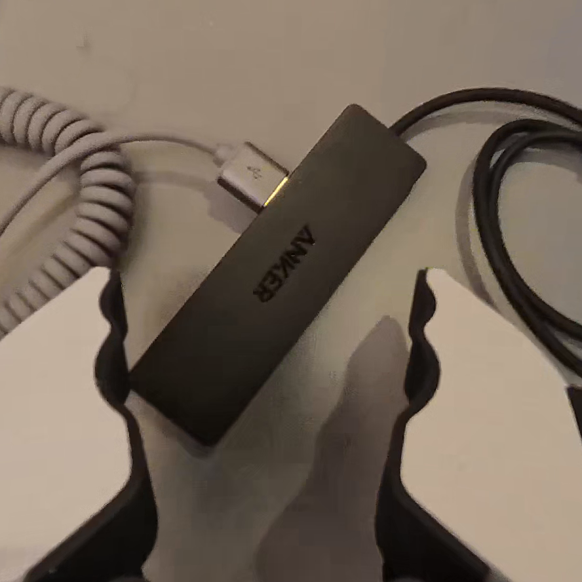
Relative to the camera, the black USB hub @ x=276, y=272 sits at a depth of 15.3 centimetres.
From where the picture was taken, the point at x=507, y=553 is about 6.4 centimetres away.
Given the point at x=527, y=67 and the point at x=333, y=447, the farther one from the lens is the point at x=527, y=67.
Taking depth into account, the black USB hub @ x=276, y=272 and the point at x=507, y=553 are 10.2 centimetres apart.
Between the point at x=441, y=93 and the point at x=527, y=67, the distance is 3.1 centimetres.
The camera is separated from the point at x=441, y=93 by 18.4 centimetres.
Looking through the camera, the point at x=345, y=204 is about 15.9 centimetres away.
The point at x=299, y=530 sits 14.6 centimetres from the camera.
